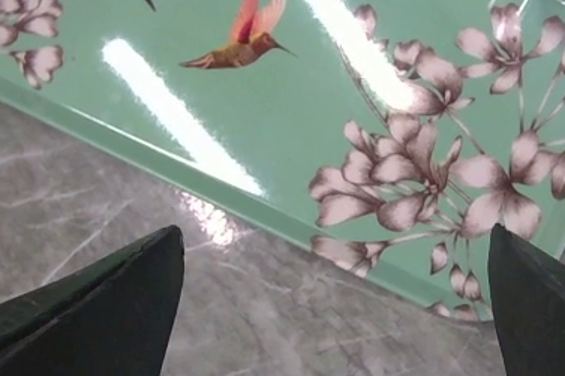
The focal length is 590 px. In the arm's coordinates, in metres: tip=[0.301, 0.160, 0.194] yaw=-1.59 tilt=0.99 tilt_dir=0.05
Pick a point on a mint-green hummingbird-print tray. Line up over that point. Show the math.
Mint-green hummingbird-print tray: pixel (279, 9)
Going straight down, the gripper lands at: (384, 240)
Error right in the image ≈ -0.061 m
Error up in the image ≈ 0.134 m
Image right, in the arm's axes = (cos(yaw), sin(yaw)) = (cos(-1.59), sin(-1.59)) = (-0.019, -1.000)
Image up, in the arm's axes = (-sin(yaw), cos(yaw)) = (1.000, -0.019)
Move = error right × image right + error up × image up = -0.061 × (-0.019, -1.000) + 0.134 × (1.000, -0.019) = (0.135, 0.058) m
New position = tip + move = (0.301, 0.160) + (0.135, 0.058) = (0.436, 0.218) m
Length of the move = √(0.135² + 0.058²) = 0.147 m
Lined up before moving (within 0.02 m)? 0.147 ≥ 0.02, so no
